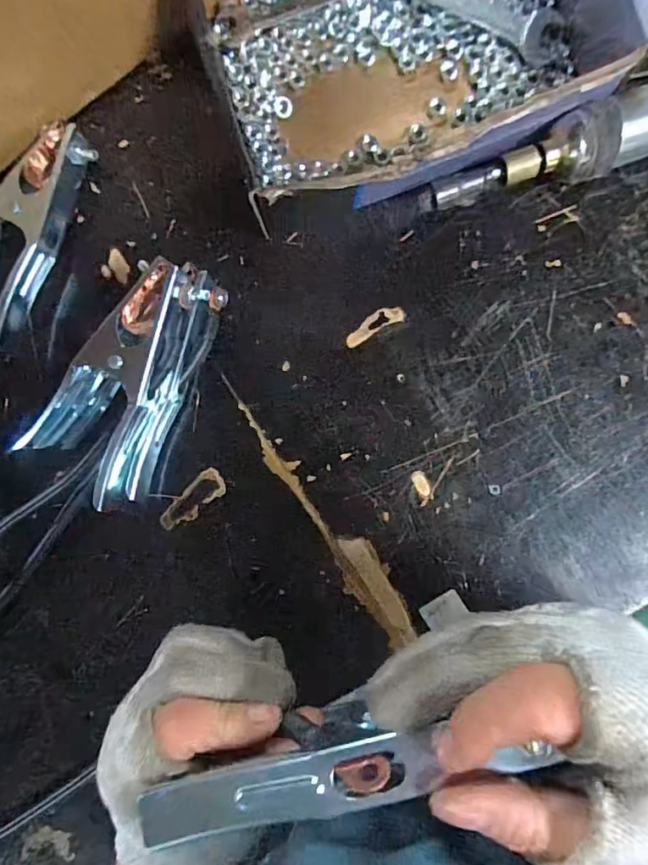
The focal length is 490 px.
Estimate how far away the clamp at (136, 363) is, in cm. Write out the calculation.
Edge pixels: (227, 297), (94, 489)
Physical span: about 16.5 cm
Apparent span = sqrt((227 - 94)^2 + (489 - 297)^2) = 234 px
Depth = focal length * physical span / apparent span = 490 * 16.5 / 234 = 34.6 cm
